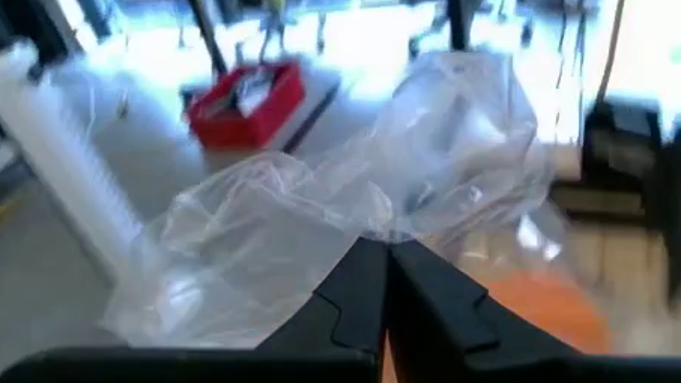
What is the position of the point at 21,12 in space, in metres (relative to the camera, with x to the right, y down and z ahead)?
(-2.452, -1.374, 3.570)

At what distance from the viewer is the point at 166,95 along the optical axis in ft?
10.39

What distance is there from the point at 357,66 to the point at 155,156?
4.044 ft

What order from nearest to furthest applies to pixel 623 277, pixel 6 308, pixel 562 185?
1. pixel 623 277
2. pixel 562 185
3. pixel 6 308

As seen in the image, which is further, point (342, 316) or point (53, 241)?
point (53, 241)

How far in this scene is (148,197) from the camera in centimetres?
223.9

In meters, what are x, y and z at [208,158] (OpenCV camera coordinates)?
(-0.658, -0.165, 2.388)

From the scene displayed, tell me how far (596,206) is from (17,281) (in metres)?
2.21

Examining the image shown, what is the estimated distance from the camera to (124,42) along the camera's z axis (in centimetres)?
421.0

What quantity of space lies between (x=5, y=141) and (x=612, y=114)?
11.000 feet

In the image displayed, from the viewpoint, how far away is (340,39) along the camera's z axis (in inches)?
126.42

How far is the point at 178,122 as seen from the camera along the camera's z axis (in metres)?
2.81

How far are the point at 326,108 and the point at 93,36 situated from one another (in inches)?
103.80

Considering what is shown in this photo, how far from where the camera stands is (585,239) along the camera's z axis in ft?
1.78

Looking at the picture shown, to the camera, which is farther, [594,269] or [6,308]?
[6,308]

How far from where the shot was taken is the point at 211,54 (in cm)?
263.8

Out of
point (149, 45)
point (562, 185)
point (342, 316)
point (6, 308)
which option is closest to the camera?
point (342, 316)

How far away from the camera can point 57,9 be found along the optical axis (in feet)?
12.18

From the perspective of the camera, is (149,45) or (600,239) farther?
(149,45)

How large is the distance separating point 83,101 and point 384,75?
2.28m

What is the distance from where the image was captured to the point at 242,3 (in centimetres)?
315.2

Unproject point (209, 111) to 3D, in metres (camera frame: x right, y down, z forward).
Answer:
(-0.661, -0.402, 2.414)

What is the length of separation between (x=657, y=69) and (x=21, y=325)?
2659mm
